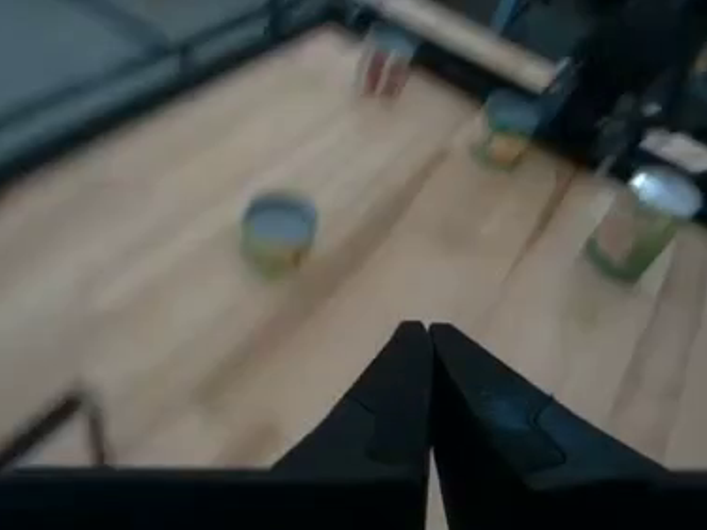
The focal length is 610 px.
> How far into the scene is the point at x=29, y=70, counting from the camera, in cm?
That's 208.9 cm.
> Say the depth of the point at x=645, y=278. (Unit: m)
Estimated at 0.628 m.
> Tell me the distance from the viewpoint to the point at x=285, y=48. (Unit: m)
Close to 0.770 m.
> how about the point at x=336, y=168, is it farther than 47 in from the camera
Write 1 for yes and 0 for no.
0
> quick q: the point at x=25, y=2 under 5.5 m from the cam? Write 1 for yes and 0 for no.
1
